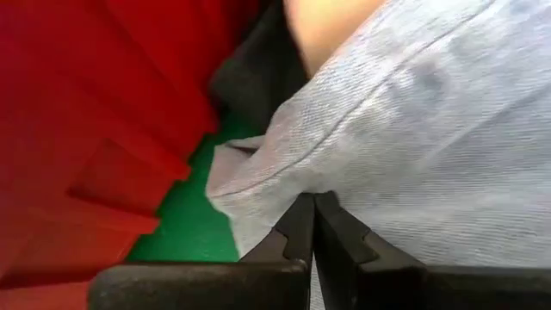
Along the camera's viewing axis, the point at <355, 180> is 4.2 inches out.
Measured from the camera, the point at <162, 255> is 6.1 inches away.
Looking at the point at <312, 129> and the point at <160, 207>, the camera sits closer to the point at <312, 129>.
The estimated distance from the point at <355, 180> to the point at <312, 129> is 1.1 inches.
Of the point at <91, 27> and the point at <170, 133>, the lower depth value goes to the point at <91, 27>.
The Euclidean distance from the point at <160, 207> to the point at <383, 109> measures 5.2 inches.
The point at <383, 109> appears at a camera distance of 3.8 inches.
